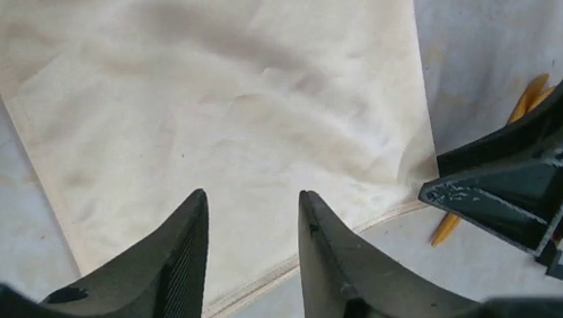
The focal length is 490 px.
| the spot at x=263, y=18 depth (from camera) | 0.270 metres |
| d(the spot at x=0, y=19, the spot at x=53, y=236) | 0.106 metres |
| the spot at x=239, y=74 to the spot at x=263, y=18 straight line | 0.034 metres |
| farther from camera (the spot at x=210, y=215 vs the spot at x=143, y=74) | the spot at x=210, y=215 |
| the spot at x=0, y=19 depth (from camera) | 0.199 metres |
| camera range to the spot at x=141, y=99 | 0.244 metres |
